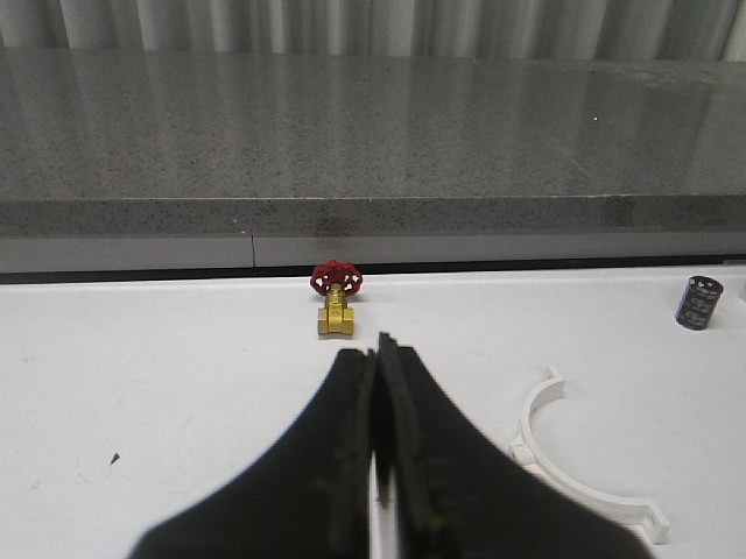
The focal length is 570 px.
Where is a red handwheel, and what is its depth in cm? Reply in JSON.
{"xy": [332, 273], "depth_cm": 55.7}
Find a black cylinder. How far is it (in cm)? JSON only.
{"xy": [701, 297], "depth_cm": 53.6}
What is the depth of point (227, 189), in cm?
57.4
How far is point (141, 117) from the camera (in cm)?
74.6
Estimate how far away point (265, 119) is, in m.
0.755
